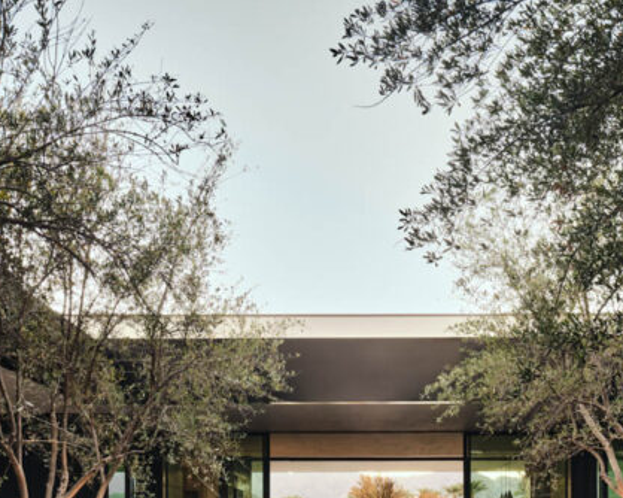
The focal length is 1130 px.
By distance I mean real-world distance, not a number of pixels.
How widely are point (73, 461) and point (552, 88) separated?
14561mm

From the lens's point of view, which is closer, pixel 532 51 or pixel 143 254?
pixel 532 51

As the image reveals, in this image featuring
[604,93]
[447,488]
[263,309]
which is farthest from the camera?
[447,488]

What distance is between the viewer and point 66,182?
7.37m

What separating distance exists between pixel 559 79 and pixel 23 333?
6835mm

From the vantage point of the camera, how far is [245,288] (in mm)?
12040

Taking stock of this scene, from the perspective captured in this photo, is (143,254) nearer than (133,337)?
Yes

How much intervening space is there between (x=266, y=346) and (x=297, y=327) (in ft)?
8.78

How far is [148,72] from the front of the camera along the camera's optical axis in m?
6.35

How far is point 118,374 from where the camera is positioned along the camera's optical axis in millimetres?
11916

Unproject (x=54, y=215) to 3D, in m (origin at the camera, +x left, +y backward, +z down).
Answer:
(1.28, -5.79, -0.16)

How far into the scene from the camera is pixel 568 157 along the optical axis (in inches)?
204

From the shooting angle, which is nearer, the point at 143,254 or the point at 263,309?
the point at 143,254

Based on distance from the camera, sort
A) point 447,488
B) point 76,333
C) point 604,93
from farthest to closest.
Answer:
point 447,488 > point 76,333 > point 604,93

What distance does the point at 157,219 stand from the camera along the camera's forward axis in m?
10.6

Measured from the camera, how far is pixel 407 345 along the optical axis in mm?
16545

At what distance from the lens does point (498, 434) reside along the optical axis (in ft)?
65.3

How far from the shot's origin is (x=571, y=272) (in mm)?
5885

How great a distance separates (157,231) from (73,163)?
15.5 ft

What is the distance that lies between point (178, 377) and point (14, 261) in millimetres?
4902

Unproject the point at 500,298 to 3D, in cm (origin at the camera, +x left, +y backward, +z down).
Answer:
(-188, -1120, 50)

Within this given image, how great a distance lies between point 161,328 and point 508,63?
6.46m

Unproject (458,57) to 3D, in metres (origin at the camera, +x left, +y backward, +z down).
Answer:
(-0.64, -4.98, -0.83)
